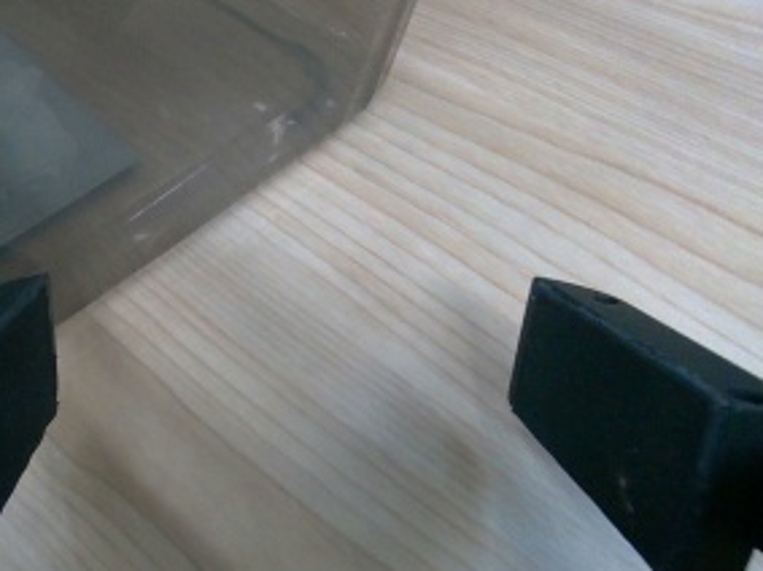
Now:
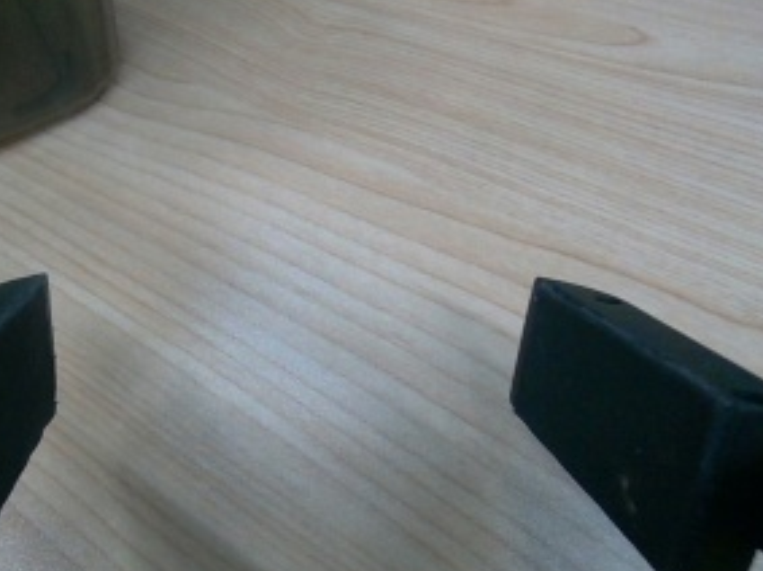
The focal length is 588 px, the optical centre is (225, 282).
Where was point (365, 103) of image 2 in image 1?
[429, 17]
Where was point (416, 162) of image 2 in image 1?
[473, 73]
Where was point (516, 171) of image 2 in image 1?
[567, 89]
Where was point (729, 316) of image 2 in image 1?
[750, 228]
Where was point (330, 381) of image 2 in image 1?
[378, 244]
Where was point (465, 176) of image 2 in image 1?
[518, 88]
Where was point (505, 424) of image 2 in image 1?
hidden
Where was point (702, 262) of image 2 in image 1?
[732, 181]
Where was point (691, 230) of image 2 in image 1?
[726, 154]
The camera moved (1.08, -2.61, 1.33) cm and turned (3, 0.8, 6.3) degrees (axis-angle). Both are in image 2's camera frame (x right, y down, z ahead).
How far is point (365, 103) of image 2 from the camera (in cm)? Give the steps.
Same point in image 1: (429, 17)
Lens distortion: small
With the camera's turn undone = (429, 17) rotated by (-3, -0.8, -6.3) degrees = (388, 35)
Disparity in y = 35 − 103 = -68 px
Pixels from centre = 35 − 282 = -247 px
Depth = (focal length × move down − pixels from centre × move ahead) ÷ disparity = (588 × (-2.61) − (-247) × 1.33) ÷ (-68) = (-1534.68 − (-328.51)) ÷ (-68) = -1206.17 ÷ (-68) = 17.7 cm
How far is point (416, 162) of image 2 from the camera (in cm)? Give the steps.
Same point in image 1: (473, 73)
Lens distortion: small
With the camera's turn undone = (473, 73) rotated by (-3, -0.8, -6.3) degrees = (437, 83)
Disparity in y = 83 − 162 = -79 px
Pixels from centre = 83 − 282 = -199 px
Depth = (focal length × move down − pixels from centre × move ahead) ÷ disparity = (588 × (-2.61) − (-199) × 1.33) ÷ (-79) = (-1534.68 − (-264.67)) ÷ (-79) = -1270.01 ÷ (-79) = 16.1 cm
